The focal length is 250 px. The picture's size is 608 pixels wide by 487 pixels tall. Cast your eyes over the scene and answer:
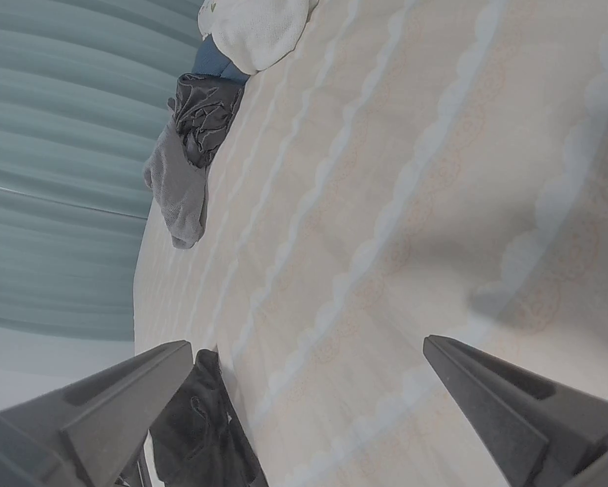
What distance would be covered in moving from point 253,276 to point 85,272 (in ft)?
7.063

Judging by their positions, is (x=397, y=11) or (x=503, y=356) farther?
(x=397, y=11)

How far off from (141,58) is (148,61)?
0.155 feet

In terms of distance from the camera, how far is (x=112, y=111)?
1.132m

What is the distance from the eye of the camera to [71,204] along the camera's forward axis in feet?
4.307

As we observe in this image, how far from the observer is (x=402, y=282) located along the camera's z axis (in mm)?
142

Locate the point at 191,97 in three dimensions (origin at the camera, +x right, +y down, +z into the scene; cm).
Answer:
(-19.5, -24.8, 37.5)

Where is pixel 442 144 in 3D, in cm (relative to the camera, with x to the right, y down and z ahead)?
(8.0, -5.5, 12.8)

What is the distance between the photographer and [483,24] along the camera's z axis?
0.102 m

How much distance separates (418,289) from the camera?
5.26 inches

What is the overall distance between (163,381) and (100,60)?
168.7 cm

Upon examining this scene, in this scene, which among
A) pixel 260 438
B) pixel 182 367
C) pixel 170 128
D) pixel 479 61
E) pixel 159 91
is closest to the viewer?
pixel 182 367

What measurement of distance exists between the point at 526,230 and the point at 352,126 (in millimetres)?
140

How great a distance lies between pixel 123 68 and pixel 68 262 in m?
1.455

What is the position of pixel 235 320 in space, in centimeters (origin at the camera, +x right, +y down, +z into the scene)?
(-8.1, 9.3, 29.7)

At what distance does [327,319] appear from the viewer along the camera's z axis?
18.4cm

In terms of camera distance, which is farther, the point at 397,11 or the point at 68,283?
the point at 68,283

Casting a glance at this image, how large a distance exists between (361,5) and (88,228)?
6.697 ft

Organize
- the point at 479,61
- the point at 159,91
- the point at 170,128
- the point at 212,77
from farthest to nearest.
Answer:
the point at 159,91
the point at 170,128
the point at 212,77
the point at 479,61

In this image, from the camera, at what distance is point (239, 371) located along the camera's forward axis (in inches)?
10.88

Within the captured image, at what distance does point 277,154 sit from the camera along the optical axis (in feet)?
0.878

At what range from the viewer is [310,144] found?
0.224m

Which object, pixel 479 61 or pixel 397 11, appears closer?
pixel 479 61
